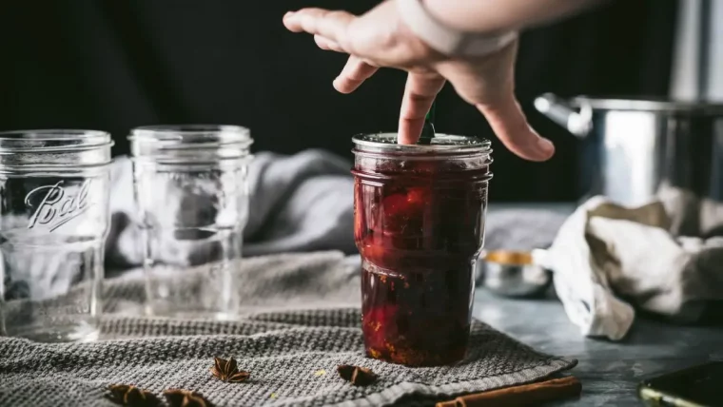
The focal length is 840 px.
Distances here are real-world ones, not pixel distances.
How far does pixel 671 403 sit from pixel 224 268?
0.53 meters

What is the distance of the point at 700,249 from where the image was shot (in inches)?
34.6

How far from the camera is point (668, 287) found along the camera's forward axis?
2.92 feet

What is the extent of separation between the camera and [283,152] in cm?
155

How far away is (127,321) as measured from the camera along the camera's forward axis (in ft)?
2.74

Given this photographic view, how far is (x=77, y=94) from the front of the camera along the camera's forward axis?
4.58 feet

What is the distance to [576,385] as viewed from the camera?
679 millimetres

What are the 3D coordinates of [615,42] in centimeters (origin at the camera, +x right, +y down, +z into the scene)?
(49, -31, 161)

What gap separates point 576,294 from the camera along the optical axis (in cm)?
88

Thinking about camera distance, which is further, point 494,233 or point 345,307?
point 494,233

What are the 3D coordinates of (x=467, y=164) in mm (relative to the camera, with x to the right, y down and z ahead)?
(90, -34, 709)

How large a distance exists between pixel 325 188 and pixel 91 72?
48cm

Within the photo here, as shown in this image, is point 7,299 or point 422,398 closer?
point 422,398

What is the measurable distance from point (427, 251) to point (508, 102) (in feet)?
0.54

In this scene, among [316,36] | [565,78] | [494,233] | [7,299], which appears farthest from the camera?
[565,78]

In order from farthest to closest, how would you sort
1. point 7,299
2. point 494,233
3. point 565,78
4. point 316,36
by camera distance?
point 565,78, point 494,233, point 7,299, point 316,36

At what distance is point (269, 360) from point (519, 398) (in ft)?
0.71

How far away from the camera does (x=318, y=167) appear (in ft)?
4.18

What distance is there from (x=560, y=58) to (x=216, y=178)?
0.89 m

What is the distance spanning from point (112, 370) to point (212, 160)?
0.29 m

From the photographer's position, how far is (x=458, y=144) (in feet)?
2.31

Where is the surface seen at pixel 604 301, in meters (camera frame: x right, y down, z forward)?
(0.24, 0.10, 0.84)

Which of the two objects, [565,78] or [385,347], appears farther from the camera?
[565,78]
